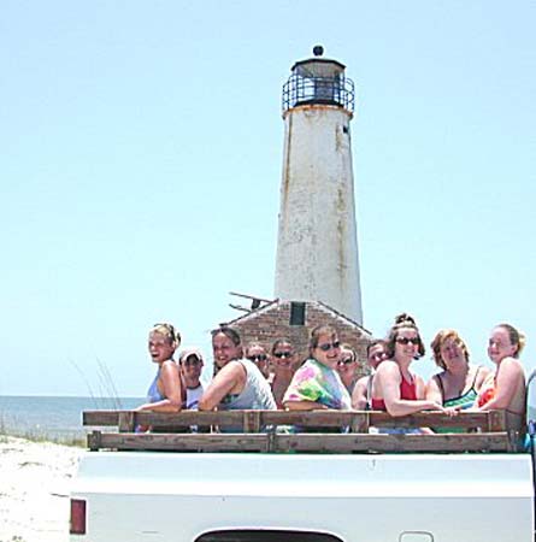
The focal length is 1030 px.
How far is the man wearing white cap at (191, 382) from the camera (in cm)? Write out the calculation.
Opposite edges: (191, 349), (191, 409)
Physical size ≈ 37.6 cm
Apparent size = 409 − 349 = 60 px
Depth = focal length × physical size ÷ apparent size = 1030 × 37.6 ÷ 60 = 645.5 cm
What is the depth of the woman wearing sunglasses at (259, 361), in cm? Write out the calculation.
Opposite edges: (245, 348), (269, 373)
Physical size ≈ 25.0 cm
Apparent size = √((269 − 245)² + (373 − 348)²) = 35 px
Depth = focal length × physical size ÷ apparent size = 1030 × 25.0 ÷ 35 = 735.7 cm
